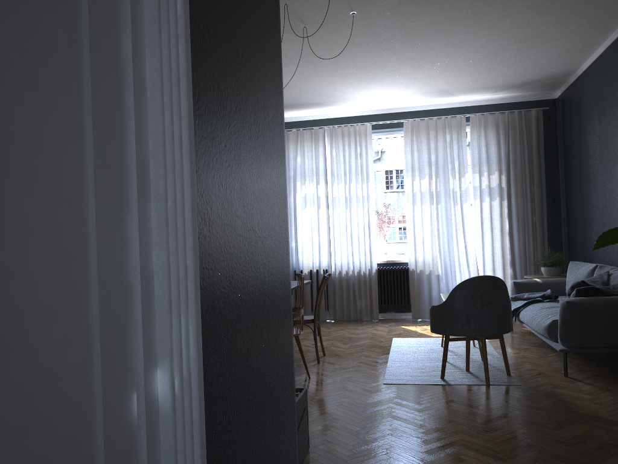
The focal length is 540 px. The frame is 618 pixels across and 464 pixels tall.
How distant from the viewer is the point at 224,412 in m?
1.42

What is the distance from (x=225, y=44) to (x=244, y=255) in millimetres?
624

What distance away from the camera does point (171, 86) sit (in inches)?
42.9

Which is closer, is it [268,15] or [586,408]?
[268,15]

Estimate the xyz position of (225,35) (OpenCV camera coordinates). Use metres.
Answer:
(-0.24, -0.60, 1.56)

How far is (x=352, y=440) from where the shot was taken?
2.94 metres

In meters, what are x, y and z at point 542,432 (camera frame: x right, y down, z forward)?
(1.29, 1.06, 2.95)

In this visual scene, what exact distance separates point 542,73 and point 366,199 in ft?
8.87

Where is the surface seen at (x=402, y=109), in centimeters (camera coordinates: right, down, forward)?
(134, -187, 763)

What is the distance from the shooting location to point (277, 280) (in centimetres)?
203

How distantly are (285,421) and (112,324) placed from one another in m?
1.25

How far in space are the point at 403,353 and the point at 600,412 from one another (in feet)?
7.05

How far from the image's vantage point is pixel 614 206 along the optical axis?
535 cm

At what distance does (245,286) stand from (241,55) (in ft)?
2.40

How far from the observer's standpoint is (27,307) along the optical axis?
29.9 inches

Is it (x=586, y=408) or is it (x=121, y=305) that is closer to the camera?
(x=121, y=305)

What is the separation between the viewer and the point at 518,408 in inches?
133

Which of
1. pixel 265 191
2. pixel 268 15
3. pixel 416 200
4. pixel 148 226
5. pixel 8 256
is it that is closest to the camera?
pixel 8 256

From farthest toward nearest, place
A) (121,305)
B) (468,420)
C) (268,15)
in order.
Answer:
(468,420)
(268,15)
(121,305)

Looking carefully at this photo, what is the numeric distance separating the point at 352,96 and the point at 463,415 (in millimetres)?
4728

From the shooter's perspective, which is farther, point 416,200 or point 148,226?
point 416,200

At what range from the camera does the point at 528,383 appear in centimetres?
394

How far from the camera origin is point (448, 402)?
3.57m
